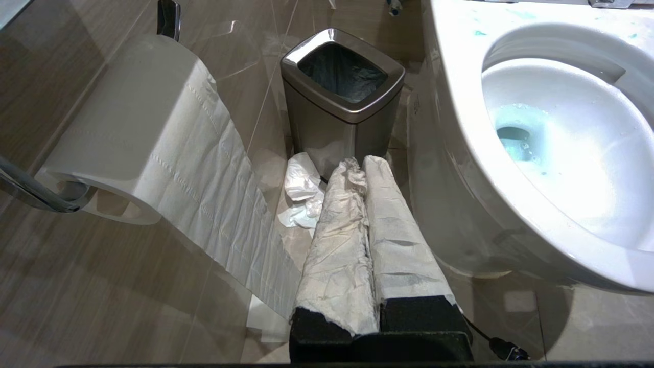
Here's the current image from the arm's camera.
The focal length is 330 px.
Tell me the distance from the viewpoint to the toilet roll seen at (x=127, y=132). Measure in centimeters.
around 17.6 cm
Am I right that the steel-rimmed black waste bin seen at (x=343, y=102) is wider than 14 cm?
yep
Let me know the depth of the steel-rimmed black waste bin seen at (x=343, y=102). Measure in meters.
around 0.615 m
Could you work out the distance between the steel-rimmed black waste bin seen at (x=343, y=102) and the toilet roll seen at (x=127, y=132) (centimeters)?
around 47.7 cm
